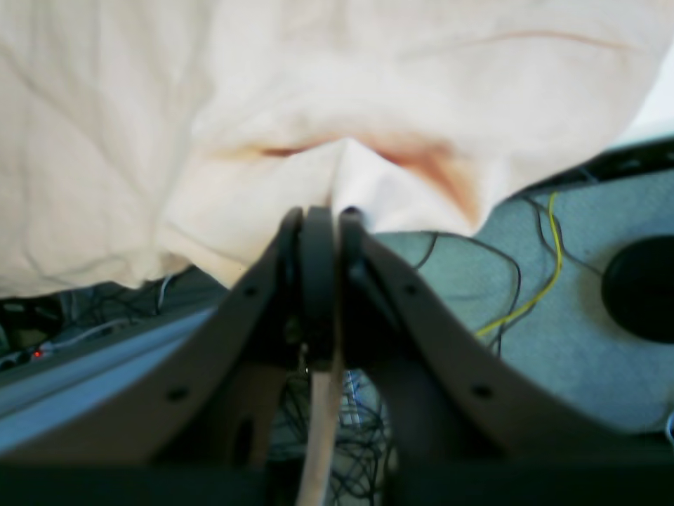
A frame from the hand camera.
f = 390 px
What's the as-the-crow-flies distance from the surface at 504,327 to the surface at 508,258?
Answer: It comes to 0.156 m.
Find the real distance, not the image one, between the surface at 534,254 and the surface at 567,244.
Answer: It comes to 0.066 m.
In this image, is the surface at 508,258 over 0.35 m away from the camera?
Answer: yes
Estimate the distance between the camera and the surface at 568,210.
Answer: I'd say 0.815 m.
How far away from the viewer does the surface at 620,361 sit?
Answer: Approximately 0.818 m.
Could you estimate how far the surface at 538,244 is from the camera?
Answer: I'd estimate 0.837 m.
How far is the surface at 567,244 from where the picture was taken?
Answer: 0.821 m, roughly.
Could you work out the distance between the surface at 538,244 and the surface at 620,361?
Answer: About 0.299 m, straight-line.
